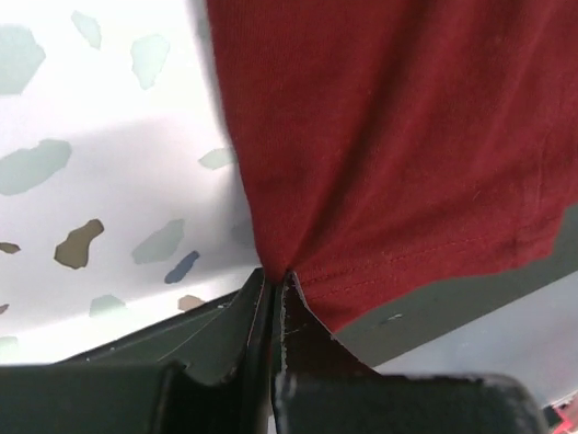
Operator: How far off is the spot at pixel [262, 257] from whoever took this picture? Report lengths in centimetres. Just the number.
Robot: 15.0
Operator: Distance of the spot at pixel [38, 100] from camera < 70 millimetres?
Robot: no
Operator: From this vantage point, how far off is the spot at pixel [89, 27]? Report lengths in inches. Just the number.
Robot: 3.5
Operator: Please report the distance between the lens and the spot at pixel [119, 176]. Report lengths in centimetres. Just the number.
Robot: 11.5
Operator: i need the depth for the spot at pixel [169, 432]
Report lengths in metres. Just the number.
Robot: 0.037
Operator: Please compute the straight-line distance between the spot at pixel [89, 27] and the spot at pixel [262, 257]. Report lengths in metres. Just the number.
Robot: 0.088
